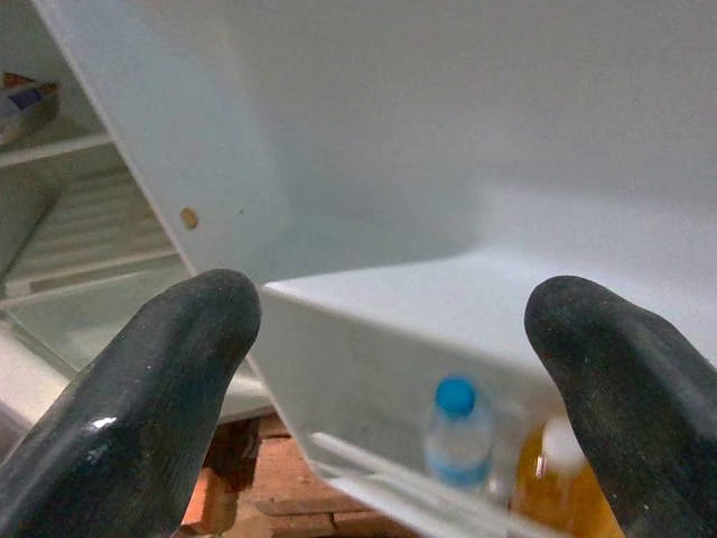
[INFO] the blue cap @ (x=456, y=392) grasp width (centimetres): 3.3
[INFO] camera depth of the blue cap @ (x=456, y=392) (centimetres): 36.5
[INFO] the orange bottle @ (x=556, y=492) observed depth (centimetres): 37.2
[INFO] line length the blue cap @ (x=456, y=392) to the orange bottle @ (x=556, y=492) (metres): 0.120
